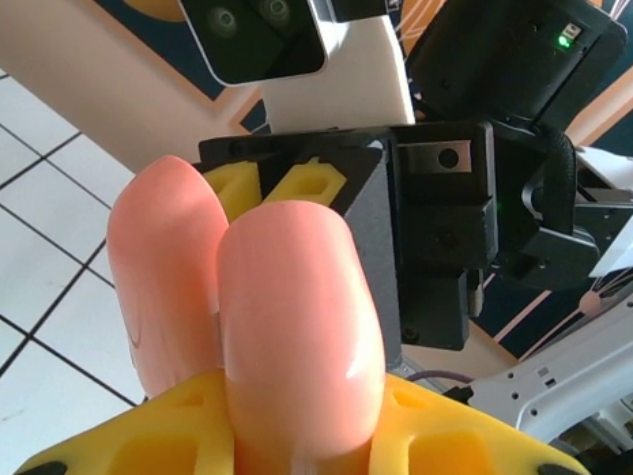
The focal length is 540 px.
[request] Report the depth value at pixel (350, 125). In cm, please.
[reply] 18 cm
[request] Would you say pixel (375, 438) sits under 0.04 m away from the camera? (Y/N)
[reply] N
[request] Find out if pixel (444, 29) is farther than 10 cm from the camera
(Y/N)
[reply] Y
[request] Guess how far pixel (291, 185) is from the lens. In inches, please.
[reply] 5 in
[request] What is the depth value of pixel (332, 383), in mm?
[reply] 63 mm
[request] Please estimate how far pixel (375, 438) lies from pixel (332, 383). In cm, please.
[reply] 1 cm
